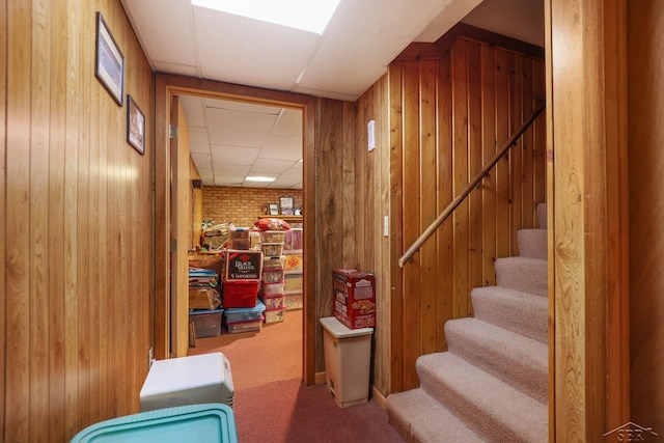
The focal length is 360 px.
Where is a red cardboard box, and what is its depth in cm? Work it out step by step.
Location: (354, 298)
Edges: (348, 269), (361, 327)
Span in the image = √((361 - 348)² + (327 - 269)²) = 59 px
Actual span ≈ 39.7 cm
Distance = focal length × actual span / span in the image = 360 × 39.7 / 59 = 242.2 cm
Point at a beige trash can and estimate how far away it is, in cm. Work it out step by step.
Location: (347, 361)
Edges: (337, 320), (353, 405)
Span in the image = √((353 - 337)² + (405 - 320)²) = 86 px
Actual span ≈ 56.6 cm
Distance = focal length × actual span / span in the image = 360 × 56.6 / 86 = 236.9 cm
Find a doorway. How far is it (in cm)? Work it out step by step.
Location: (164, 203)
Edges: (220, 83), (305, 382)
Span in the image = √((305 - 220)² + (382 - 83)²) = 311 px
Actual span ≈ 200.5 cm
Distance = focal length × actual span / span in the image = 360 × 200.5 / 311 = 232.1 cm
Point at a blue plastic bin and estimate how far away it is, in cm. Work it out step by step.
Location: (245, 313)
Edges: (225, 316), (265, 308)
Span in the image = √((265 - 225)² + (316 - 308)²) = 41 px
Actual span ≈ 43.2 cm
Distance = focal length × actual span / span in the image = 360 × 43.2 / 41 = 379.3 cm
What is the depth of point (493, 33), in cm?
247.1
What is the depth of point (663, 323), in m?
1.139
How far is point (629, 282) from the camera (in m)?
1.197
